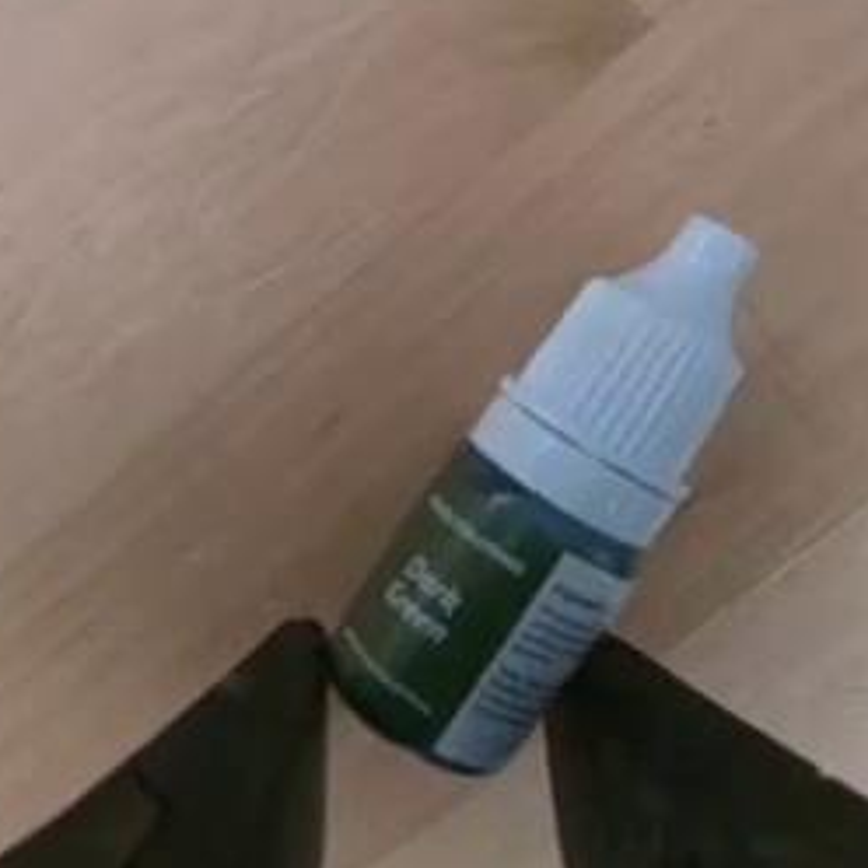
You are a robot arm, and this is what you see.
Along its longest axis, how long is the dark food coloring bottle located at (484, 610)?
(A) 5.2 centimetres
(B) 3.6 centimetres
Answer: A
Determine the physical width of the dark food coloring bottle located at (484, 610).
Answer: 1.7 centimetres.
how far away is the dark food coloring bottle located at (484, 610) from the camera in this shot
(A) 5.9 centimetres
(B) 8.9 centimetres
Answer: B
